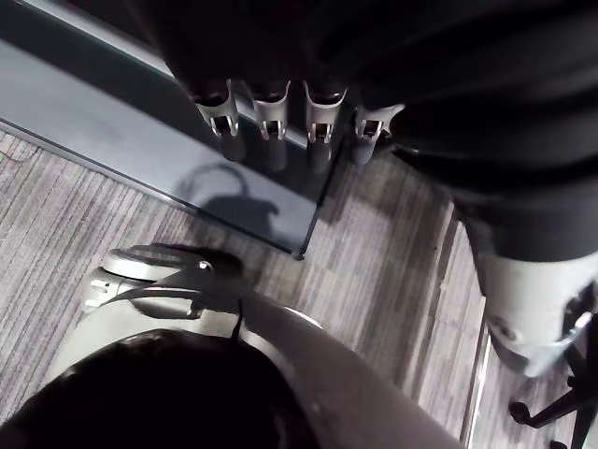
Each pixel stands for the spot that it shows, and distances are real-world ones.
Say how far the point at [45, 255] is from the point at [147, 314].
0.497 meters
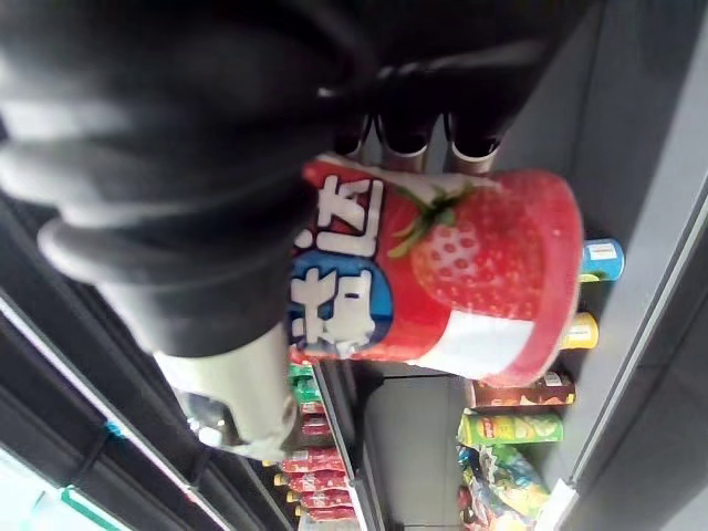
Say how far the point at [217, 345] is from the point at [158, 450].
0.935 meters
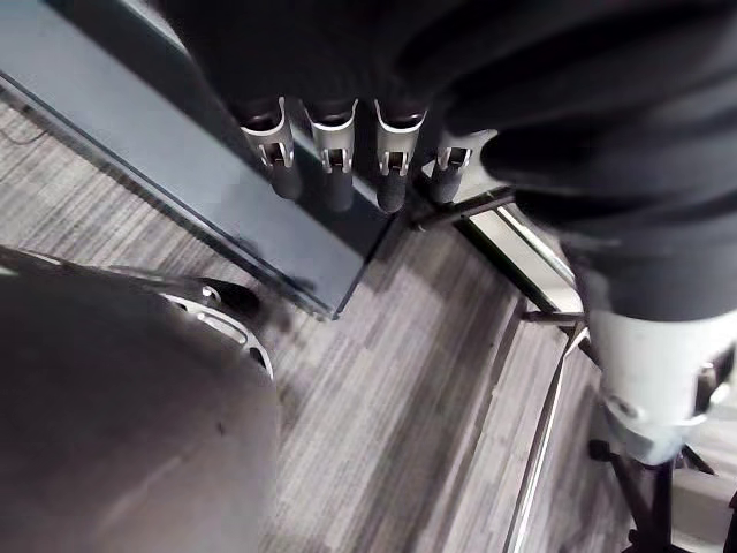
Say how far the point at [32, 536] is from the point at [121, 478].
0.024 meters
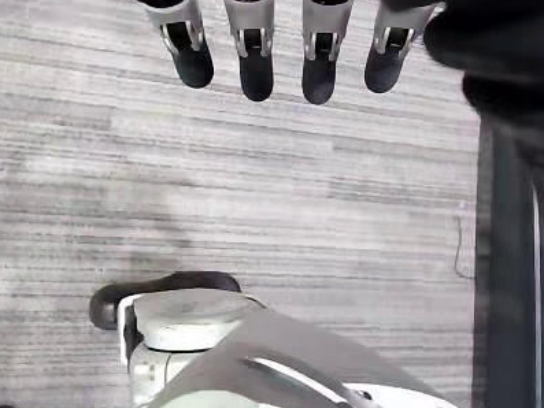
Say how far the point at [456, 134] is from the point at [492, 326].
0.300 meters
